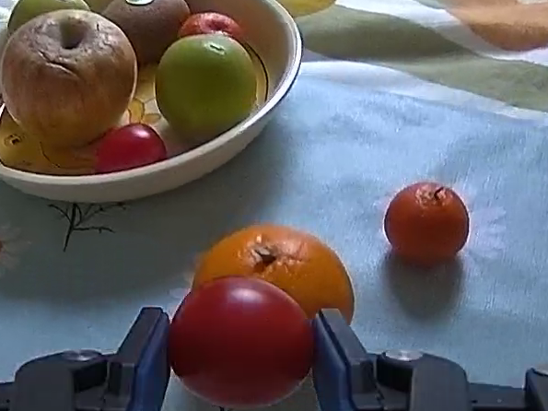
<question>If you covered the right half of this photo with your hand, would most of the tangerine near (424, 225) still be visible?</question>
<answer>No.</answer>
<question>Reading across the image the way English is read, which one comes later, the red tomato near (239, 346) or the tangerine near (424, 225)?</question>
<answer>The tangerine.</answer>
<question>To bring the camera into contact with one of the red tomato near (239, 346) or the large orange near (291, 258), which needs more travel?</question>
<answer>The large orange.</answer>
